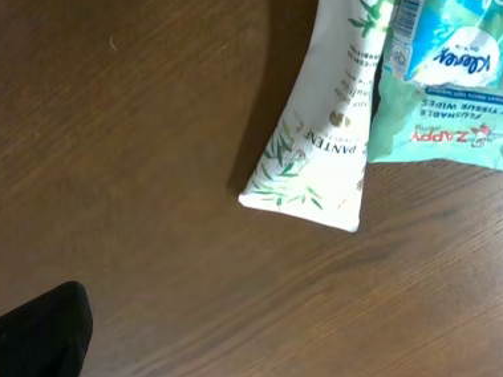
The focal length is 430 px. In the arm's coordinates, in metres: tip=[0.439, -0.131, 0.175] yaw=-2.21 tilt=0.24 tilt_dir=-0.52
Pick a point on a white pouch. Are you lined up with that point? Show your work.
White pouch: at (324, 85)
Where the gripper would land: (310, 164)
Offset right in the image ≈ 0.007 m
Offset up in the image ≈ 0.043 m
Image right, in the arm's axes = (cos(yaw), sin(yaw)) = (cos(-2.21), sin(-2.21)) = (-0.597, -0.803)
Image up, in the arm's axes = (-sin(yaw), cos(yaw)) = (0.803, -0.597)
Move = offset right · image right + offset up · image up = 0.007 · (-0.597, -0.803) + 0.043 · (0.803, -0.597) = (0.030, -0.031) m
Target = tip + move = (0.439, -0.131) + (0.030, -0.031) = (0.469, -0.162) m
Distance to move = √(0.030² + (-0.031)²) = 0.043 m
Lined up (within 0.02 m)? 0.043 ≥ 0.02, so no
